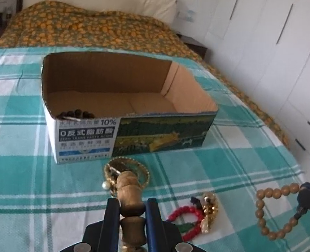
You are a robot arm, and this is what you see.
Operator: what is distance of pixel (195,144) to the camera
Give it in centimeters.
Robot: Approximately 41.7 centimeters
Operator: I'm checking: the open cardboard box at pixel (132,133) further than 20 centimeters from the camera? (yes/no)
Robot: Yes
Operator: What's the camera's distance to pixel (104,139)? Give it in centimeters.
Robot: Approximately 30.8 centimeters
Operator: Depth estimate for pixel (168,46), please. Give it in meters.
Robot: Approximately 2.037 meters
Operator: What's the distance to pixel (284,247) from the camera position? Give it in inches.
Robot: Approximately 11.3 inches
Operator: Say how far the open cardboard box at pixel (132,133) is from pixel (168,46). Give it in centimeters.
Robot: Approximately 188.6 centimeters
